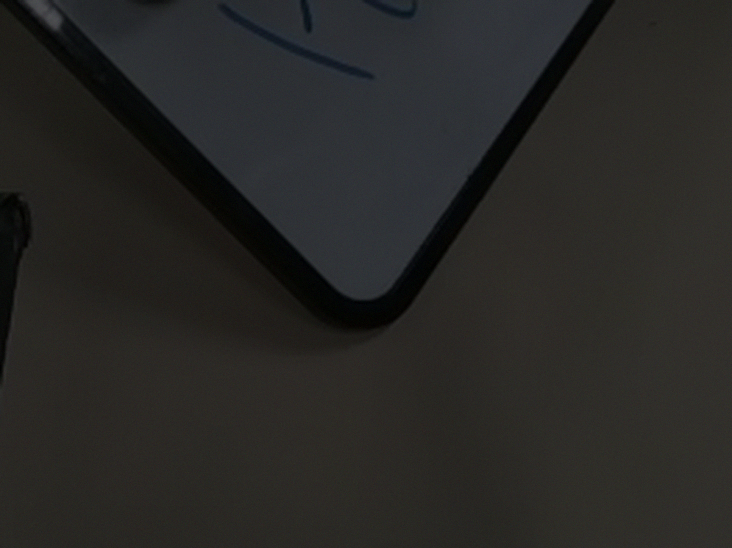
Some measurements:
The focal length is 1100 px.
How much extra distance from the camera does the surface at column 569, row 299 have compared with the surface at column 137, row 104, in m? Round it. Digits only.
0.03
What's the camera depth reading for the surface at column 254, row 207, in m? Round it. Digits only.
0.18
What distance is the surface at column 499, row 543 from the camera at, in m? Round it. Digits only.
0.17
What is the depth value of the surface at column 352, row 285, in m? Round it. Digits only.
0.19
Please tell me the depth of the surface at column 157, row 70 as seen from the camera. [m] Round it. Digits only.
0.18
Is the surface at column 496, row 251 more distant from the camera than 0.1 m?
yes
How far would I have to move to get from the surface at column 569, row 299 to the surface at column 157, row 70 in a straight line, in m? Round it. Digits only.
0.08
